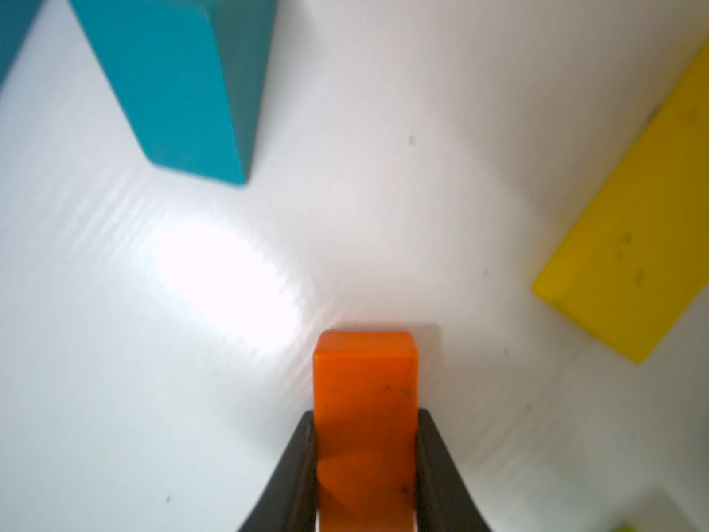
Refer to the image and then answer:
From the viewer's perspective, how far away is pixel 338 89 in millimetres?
81

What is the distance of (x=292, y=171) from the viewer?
0.085 m

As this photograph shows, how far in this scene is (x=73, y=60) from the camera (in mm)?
81

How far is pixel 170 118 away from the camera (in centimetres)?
7.3

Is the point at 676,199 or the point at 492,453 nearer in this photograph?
the point at 676,199

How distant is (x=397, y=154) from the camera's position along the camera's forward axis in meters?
0.085

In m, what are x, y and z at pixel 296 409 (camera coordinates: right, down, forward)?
(-0.019, 0.045, 0.101)

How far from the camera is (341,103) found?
0.082 meters

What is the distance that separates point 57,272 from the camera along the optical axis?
0.091m

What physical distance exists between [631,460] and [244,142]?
161 mm

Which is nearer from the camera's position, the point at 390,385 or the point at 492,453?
the point at 390,385

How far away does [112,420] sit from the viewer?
9.9 cm

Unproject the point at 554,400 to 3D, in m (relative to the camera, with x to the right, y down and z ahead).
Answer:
(0.068, 0.043, 0.100)

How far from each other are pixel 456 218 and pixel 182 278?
0.084 metres

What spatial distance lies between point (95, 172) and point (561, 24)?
5.33 inches

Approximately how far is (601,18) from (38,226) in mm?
168

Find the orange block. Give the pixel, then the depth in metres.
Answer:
(364,368), 0.078 metres
